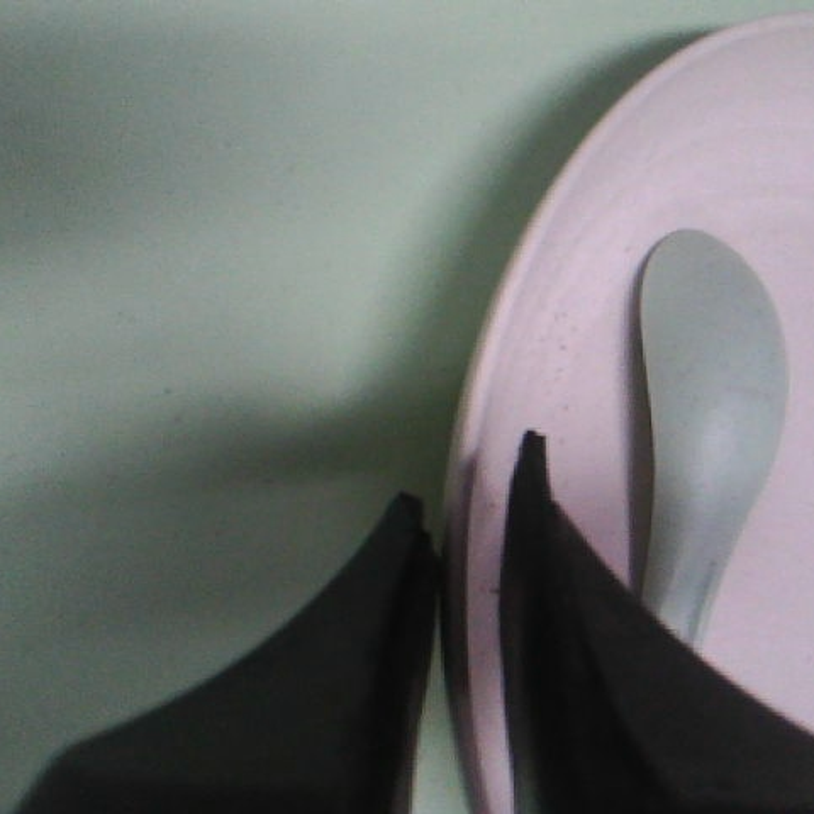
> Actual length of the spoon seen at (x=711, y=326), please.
I'd guess 7.6 cm.
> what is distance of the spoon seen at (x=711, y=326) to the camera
It's roughly 17.4 cm from the lens.
